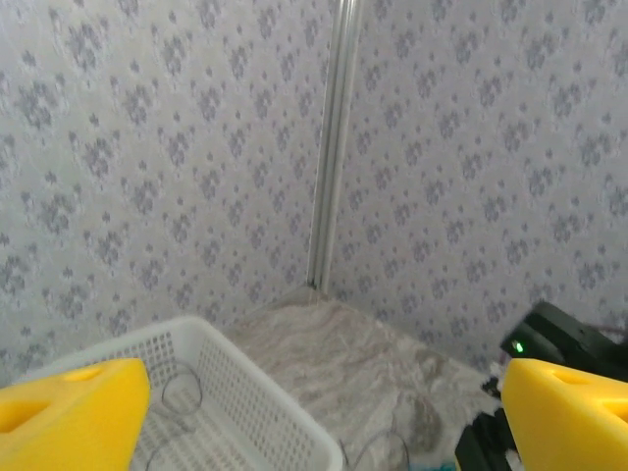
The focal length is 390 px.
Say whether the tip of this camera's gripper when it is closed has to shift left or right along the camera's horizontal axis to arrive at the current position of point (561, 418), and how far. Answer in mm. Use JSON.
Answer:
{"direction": "right", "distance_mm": 45}

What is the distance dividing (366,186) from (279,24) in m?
0.36

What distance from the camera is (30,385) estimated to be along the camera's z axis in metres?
0.08

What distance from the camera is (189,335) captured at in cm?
60.5

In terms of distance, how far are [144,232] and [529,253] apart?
0.64 m

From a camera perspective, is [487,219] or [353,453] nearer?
[353,453]

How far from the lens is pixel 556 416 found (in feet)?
0.24

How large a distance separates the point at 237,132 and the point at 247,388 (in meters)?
0.41

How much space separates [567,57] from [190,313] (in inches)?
29.40

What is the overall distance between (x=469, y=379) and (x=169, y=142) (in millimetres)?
649

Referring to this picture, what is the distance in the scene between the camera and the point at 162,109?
0.54m

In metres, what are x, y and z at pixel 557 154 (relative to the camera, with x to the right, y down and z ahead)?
(0.384, -0.131, 0.613)

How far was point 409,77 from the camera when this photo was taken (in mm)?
727

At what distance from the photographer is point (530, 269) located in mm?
681

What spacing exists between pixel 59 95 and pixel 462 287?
2.372ft

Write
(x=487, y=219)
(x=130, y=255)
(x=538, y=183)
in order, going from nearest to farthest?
1. (x=130, y=255)
2. (x=538, y=183)
3. (x=487, y=219)

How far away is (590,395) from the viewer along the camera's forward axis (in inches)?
2.79

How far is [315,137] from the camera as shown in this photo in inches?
32.72

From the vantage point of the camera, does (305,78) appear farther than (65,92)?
Yes

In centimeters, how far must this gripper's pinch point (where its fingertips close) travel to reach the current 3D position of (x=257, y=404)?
46.6

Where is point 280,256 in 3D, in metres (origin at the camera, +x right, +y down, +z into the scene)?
(-0.086, 0.046, 0.865)

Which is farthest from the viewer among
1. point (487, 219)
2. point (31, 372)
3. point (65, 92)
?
point (487, 219)

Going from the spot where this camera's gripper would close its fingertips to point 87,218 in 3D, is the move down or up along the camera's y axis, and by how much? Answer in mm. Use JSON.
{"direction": "up", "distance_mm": 59}

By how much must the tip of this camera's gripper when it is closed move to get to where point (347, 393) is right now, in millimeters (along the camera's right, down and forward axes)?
(47, 227, 545)

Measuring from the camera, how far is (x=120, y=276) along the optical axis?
570mm

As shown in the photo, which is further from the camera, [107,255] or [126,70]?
[107,255]

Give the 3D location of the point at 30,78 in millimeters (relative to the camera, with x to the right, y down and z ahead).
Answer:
(-312, -171, 412)
